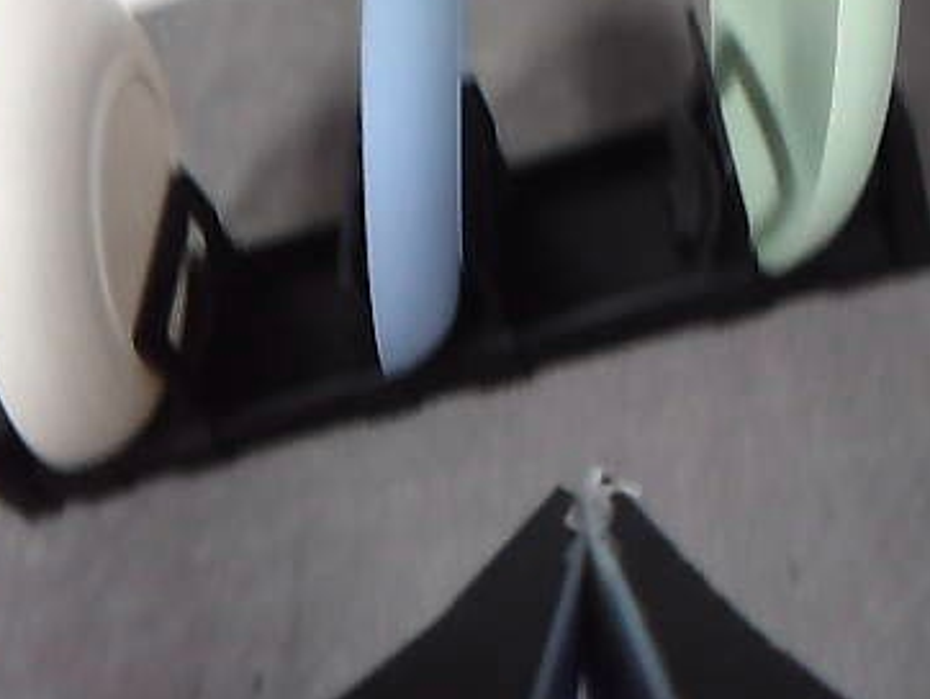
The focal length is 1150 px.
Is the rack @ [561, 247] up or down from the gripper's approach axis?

down

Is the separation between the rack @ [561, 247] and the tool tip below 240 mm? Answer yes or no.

no

